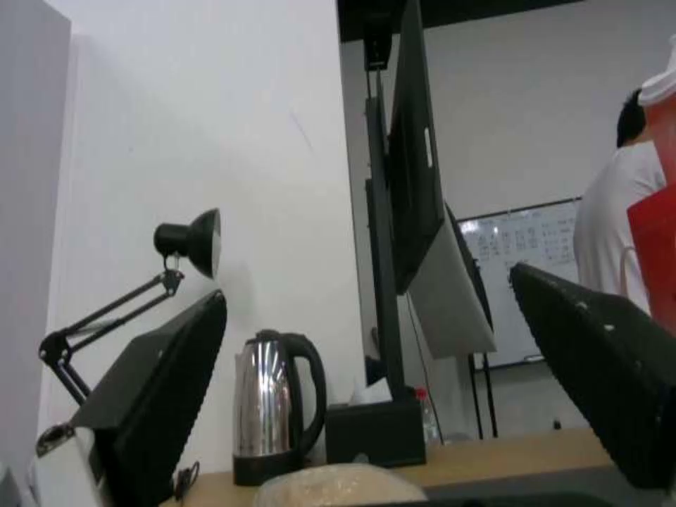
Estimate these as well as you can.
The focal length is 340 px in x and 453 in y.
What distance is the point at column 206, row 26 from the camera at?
42.7 inches, roughly.
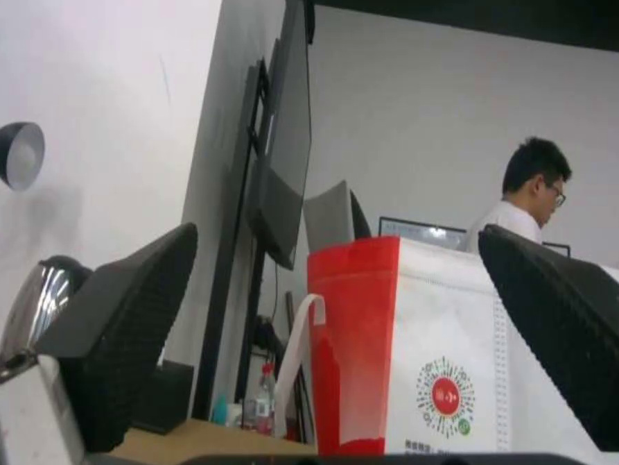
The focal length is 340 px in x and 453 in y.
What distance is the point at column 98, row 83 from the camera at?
38.4 inches, roughly.
